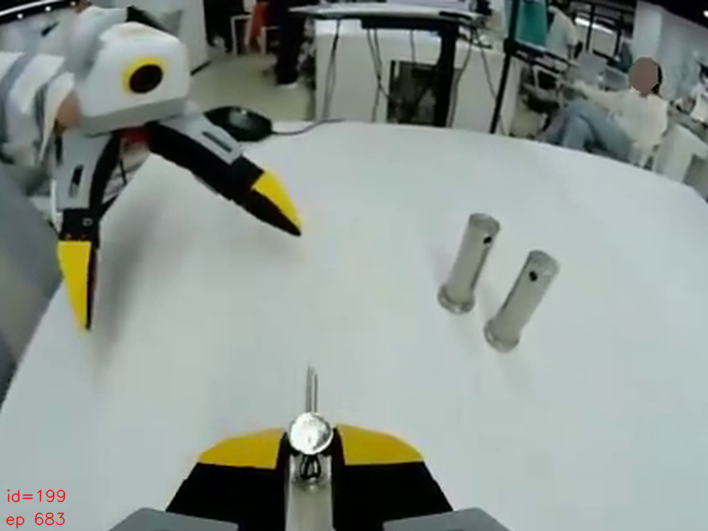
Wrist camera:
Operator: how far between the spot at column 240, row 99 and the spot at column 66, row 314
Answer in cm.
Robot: 295.1 centimeters.
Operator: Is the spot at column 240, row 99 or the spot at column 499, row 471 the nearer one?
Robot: The spot at column 499, row 471.
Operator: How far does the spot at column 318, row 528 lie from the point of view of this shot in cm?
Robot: 12.4 centimeters.
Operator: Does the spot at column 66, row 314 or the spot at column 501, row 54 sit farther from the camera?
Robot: The spot at column 501, row 54.
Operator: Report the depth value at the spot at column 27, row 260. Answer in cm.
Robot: 19.2 centimeters.
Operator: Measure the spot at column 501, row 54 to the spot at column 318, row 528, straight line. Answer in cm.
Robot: 200.7 centimeters.
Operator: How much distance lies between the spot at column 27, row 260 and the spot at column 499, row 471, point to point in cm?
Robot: 35.2 centimeters.
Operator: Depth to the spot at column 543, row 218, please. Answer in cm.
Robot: 33.0 centimeters.
